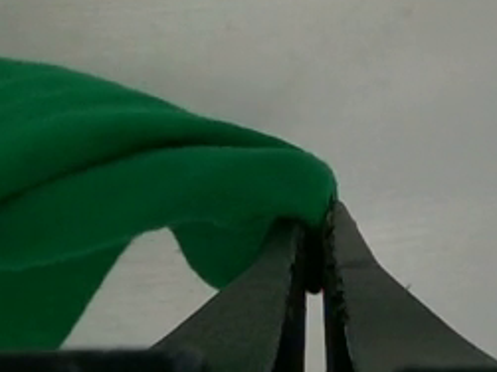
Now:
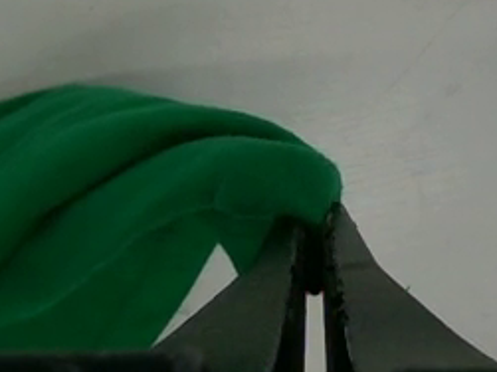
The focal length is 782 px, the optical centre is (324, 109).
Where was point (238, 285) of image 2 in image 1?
on the gripper
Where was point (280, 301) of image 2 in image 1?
on the gripper
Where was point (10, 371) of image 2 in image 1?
on the gripper
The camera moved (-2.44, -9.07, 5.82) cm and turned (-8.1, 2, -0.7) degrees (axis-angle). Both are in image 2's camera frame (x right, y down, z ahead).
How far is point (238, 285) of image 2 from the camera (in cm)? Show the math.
Same point in image 1: it moves with the camera, so can't triangulate
Depth ≈ 10.4 cm
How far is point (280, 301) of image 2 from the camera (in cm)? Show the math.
Same point in image 1: it moves with the camera, so can't triangulate
Depth ≈ 9.8 cm
